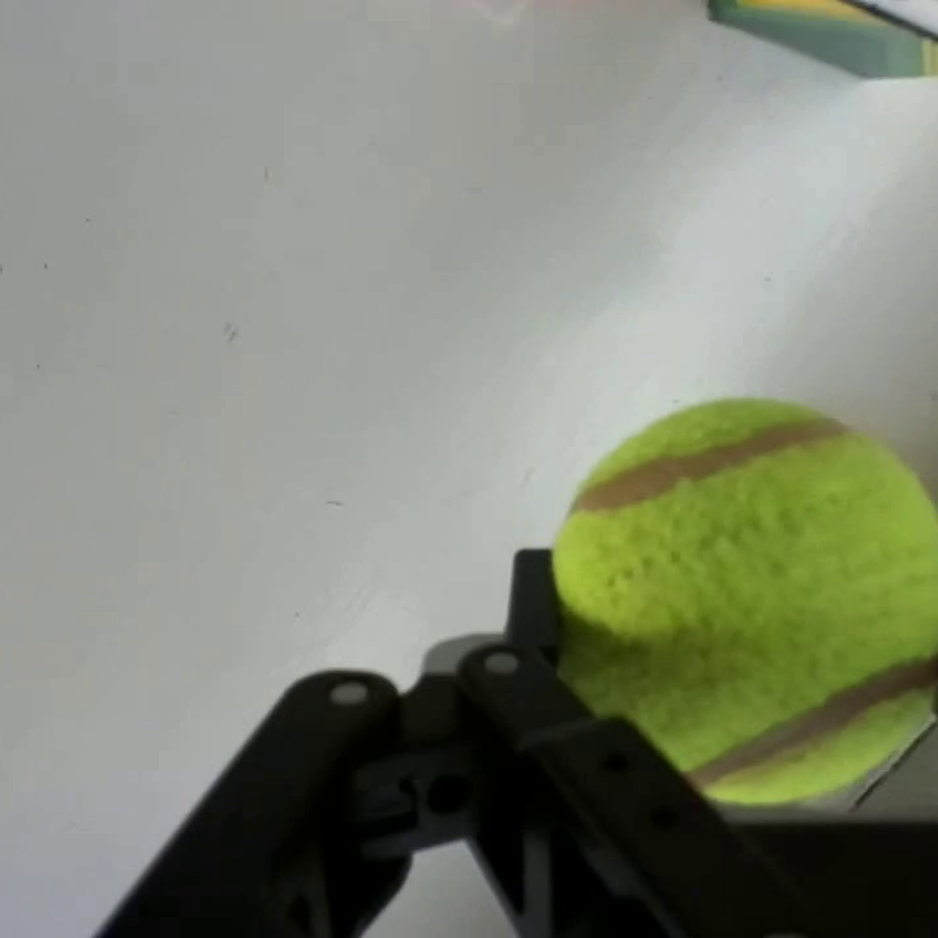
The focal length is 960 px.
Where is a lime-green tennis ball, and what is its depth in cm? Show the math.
Pixel: (762, 585)
Edges: (594, 469), (927, 720)
Size in pixels = √((927 − 594)² + (720 − 469)²) = 417 px
Real size ≈ 6.4 cm
Distance = focal length × real size / size in pixels = 960 × 6.4 / 417 = 14.7 cm
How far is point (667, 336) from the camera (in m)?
0.323
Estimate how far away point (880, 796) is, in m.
0.397
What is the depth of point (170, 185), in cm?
29.1
